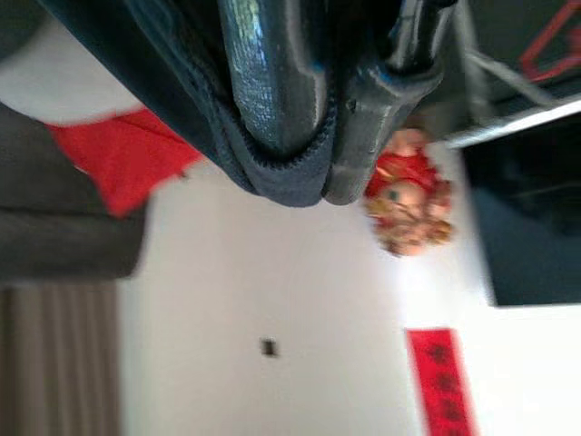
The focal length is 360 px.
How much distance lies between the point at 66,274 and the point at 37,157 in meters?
0.304

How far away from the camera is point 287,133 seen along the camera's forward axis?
0.064 meters

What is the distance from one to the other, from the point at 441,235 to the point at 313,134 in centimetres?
121.7

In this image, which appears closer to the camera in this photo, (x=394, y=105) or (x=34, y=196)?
(x=394, y=105)

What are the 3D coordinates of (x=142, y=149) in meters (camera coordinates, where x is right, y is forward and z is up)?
(-0.343, 0.845, 0.169)

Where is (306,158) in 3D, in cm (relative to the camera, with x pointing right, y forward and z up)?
(0.3, 6.7, 1.2)

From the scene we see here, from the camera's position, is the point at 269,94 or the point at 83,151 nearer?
the point at 269,94

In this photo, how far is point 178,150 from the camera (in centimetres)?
85.2

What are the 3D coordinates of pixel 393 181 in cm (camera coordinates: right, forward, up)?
(33.4, 117.5, 13.2)

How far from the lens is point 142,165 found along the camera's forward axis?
2.829 ft

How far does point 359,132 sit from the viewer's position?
6.6 cm

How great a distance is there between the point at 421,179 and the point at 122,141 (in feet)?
2.833

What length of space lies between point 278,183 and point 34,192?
100.2 centimetres

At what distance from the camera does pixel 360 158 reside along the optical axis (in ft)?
0.236

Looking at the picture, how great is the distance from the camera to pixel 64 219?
92.4cm

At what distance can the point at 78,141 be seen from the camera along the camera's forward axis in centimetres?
83.0

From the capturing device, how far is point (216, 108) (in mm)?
66

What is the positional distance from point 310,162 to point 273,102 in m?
0.014

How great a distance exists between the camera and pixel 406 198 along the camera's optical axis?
1.154 meters

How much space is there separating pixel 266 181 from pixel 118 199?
91.5cm
